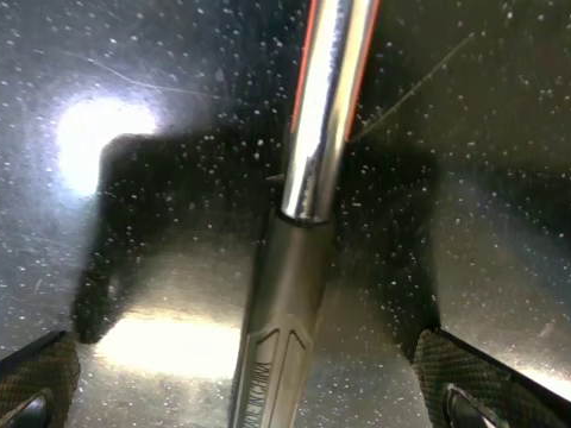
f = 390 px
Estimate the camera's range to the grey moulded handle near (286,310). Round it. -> 4 inches.
